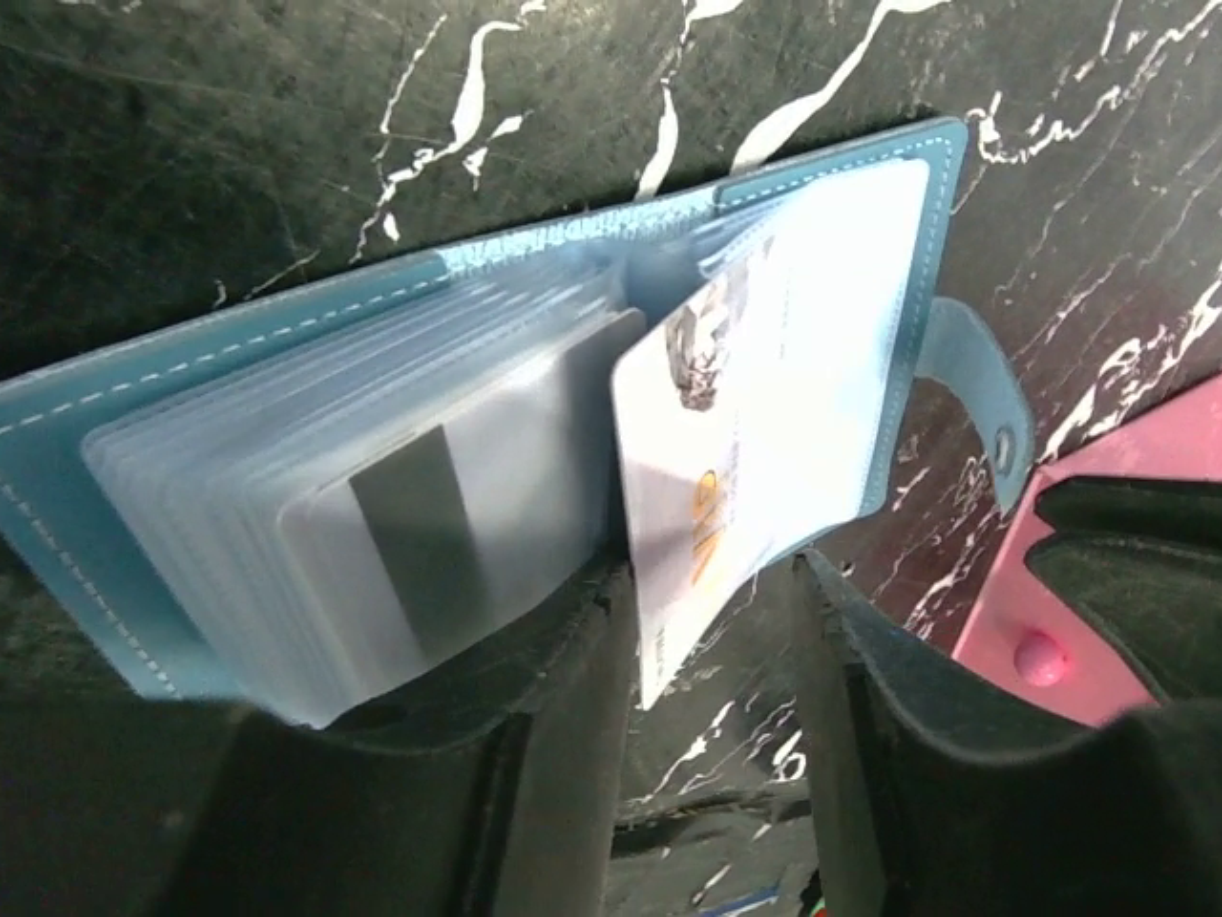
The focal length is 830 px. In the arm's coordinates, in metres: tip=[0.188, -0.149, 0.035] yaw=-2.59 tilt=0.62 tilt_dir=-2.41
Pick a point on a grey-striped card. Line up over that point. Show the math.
Grey-striped card: at (413, 545)
Going straight down, the gripper lands at: (691, 546)
Gap right in the picture ≈ -0.046 m
Gap up in the picture ≈ 0.034 m
Picture right, in the arm's axes = (cos(yaw), sin(yaw)) = (cos(-2.59), sin(-2.59)) = (-0.852, -0.524)
Picture up, in the arm's axes = (-sin(yaw), cos(yaw)) = (0.524, -0.852)
Move = gap right * picture right + gap up * picture up = -0.046 * (-0.852, -0.524) + 0.034 * (0.524, -0.852) = (0.057, -0.005) m
Goal = tip + move = (0.188, -0.149) + (0.057, -0.005) = (0.245, -0.154) m
Length of the move = sqrt(0.057^2 + (-0.005)^2) = 0.057 m
Lined up before the move (within 0.02 m)? 0.057 >= 0.02, so no
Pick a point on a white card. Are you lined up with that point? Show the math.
White card: at (747, 421)
Going straight down, the gripper lands at: (691, 546)
Gap right in the picture ≈ 0.017 m
Gap up in the picture ≈ 0.016 m
Picture right, in the arm's axes = (cos(yaw), sin(yaw)) = (cos(-2.59), sin(-2.59)) = (-0.852, -0.524)
Picture up, in the arm's axes = (-sin(yaw), cos(yaw)) = (0.524, -0.852)
Move = gap right * picture right + gap up * picture up = 0.017 * (-0.852, -0.524) + 0.016 * (0.524, -0.852) = (-0.006, -0.023) m
Goal = tip + move = (0.188, -0.149) + (-0.006, -0.023) = (0.182, -0.172) m
Length of the move = sqrt((-0.006)^2 + (-0.023)^2) = 0.024 m
Lined up (within 0.02 m)? 0.024 >= 0.02, so no
